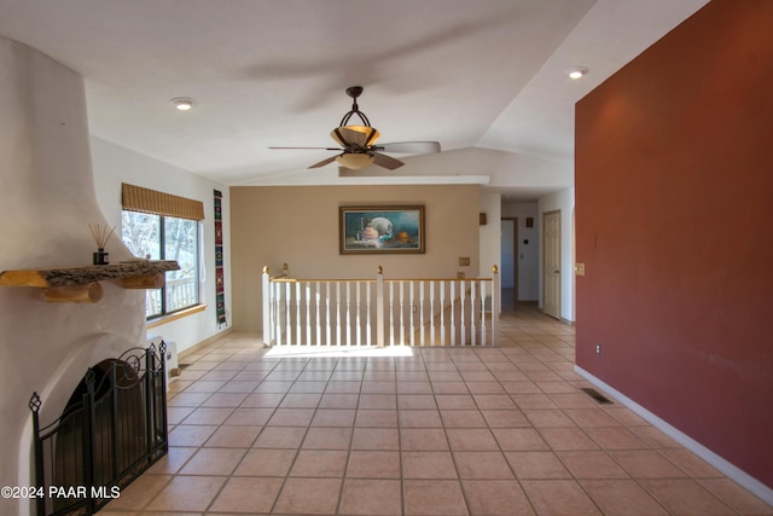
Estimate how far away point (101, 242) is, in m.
2.457
